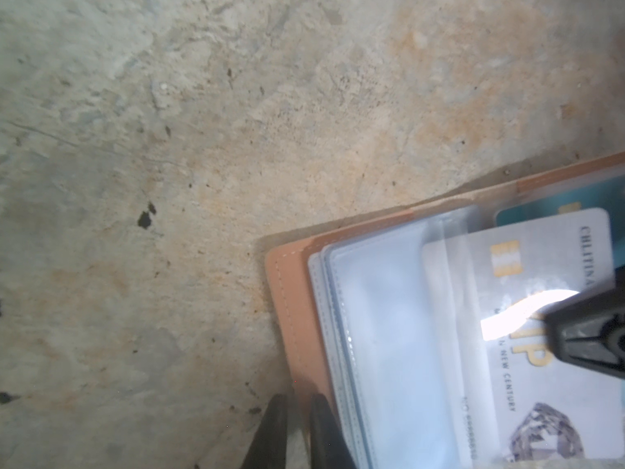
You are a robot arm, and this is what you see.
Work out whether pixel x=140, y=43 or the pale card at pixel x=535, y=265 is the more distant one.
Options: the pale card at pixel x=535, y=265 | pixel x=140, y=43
the pale card at pixel x=535, y=265
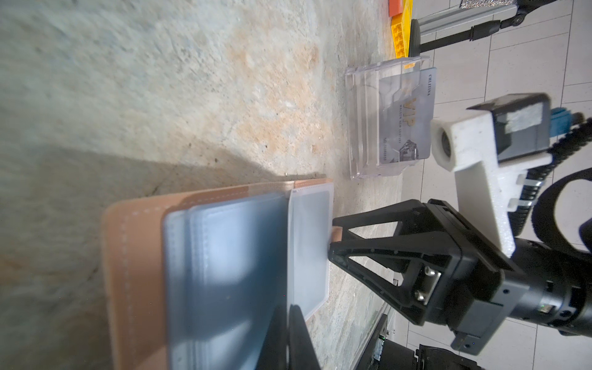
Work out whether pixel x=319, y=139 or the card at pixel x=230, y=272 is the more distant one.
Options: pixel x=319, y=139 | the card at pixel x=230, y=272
pixel x=319, y=139
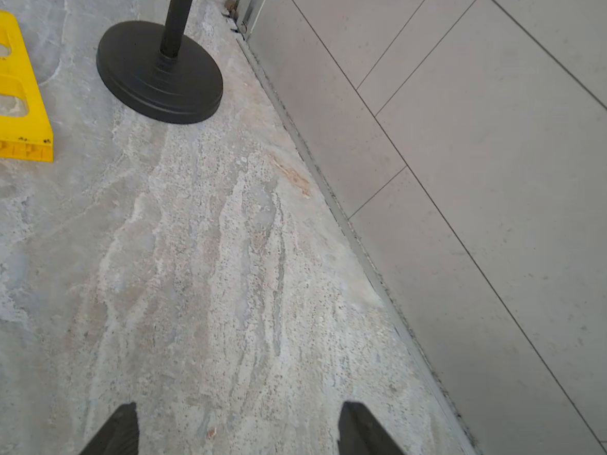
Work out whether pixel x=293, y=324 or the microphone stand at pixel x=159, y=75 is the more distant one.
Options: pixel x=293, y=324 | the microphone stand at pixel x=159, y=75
the microphone stand at pixel x=159, y=75
